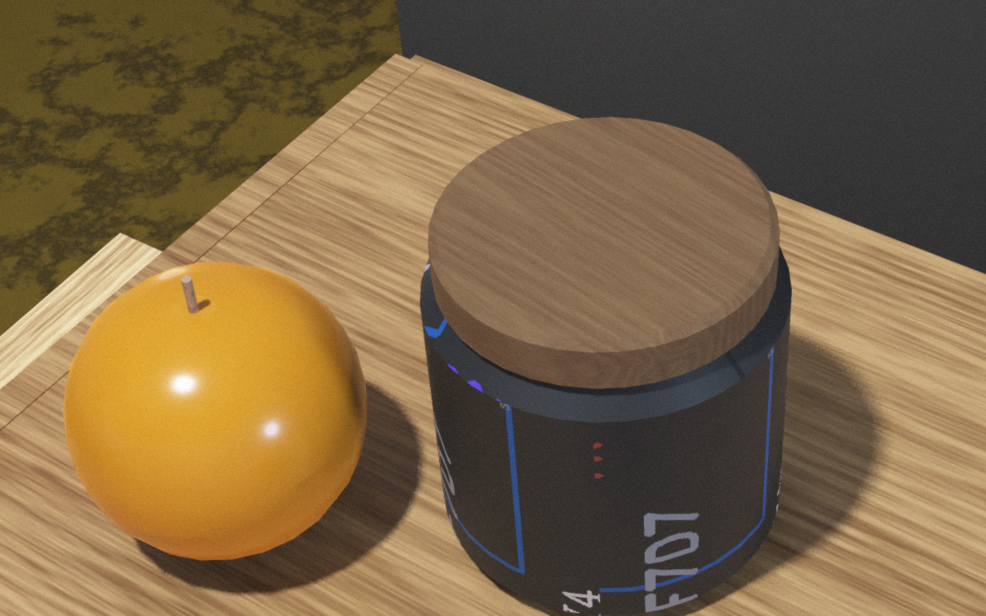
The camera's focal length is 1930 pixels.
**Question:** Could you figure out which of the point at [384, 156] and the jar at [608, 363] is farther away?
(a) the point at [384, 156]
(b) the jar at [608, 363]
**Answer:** (a)

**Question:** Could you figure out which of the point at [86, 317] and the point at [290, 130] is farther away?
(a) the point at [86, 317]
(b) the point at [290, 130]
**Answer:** (b)

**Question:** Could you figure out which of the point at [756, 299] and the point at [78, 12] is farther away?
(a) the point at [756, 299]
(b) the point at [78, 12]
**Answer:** (b)

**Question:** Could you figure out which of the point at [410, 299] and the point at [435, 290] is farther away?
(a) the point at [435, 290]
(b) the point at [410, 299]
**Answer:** (b)

